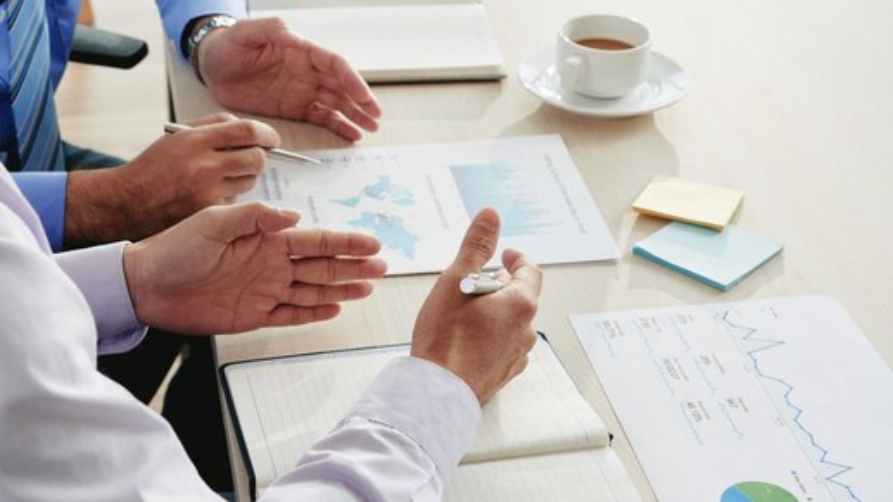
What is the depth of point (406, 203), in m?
1.280
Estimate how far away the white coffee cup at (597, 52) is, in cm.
140.0
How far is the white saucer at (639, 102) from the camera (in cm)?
142.4
